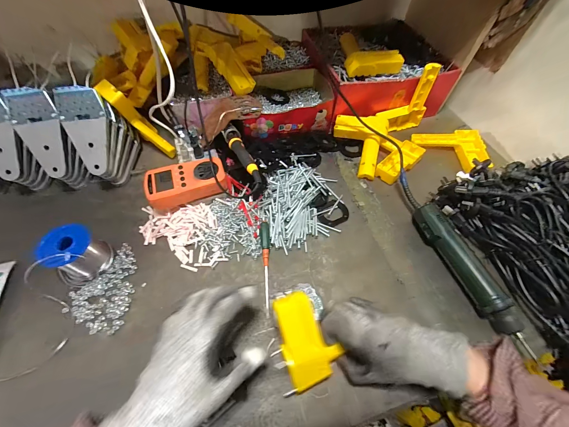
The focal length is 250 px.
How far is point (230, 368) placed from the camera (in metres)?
0.238

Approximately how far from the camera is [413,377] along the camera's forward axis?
0.265 metres

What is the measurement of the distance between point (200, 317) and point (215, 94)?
47.2 cm

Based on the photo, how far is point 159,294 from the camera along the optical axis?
369mm

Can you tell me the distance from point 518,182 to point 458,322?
291 millimetres

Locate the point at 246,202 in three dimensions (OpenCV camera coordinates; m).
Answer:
(-0.067, -0.020, 0.435)

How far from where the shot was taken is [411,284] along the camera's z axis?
0.388m

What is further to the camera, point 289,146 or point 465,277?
point 289,146

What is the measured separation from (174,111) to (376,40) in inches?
20.38

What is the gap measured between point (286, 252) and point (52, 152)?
1.415ft

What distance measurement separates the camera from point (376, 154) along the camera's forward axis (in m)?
0.513

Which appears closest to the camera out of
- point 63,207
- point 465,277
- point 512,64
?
point 465,277

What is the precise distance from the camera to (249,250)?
0.409 meters

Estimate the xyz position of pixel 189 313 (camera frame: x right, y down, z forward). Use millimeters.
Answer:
(-98, 104, 256)

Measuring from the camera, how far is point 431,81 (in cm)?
50.9

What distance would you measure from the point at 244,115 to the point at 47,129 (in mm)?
327

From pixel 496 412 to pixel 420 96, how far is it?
552 millimetres

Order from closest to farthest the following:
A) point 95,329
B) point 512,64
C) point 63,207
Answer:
point 95,329, point 63,207, point 512,64

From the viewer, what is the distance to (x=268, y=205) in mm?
440

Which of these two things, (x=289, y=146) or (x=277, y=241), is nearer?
(x=277, y=241)

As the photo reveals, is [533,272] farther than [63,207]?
No

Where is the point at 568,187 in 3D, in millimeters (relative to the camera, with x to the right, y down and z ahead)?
(477, -44, 413)

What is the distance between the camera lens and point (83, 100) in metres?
0.403
